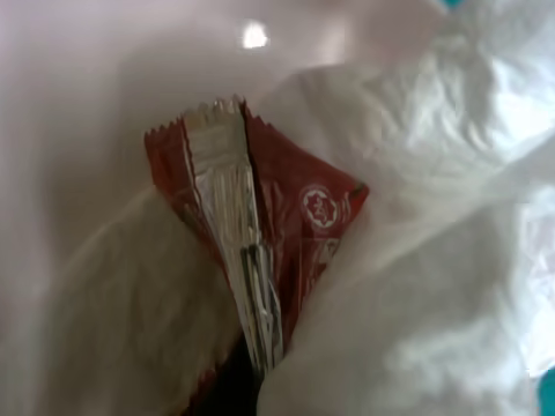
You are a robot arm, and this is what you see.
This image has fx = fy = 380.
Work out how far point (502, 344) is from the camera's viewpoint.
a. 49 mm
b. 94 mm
b
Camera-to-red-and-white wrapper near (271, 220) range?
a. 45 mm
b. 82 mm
b
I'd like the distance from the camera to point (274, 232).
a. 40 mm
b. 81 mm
b
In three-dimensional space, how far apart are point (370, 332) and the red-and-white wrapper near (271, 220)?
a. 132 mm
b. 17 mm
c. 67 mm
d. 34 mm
d
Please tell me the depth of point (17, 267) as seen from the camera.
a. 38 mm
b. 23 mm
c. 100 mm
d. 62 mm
c
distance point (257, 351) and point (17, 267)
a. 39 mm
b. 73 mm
b
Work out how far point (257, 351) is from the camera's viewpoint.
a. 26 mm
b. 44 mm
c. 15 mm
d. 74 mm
d
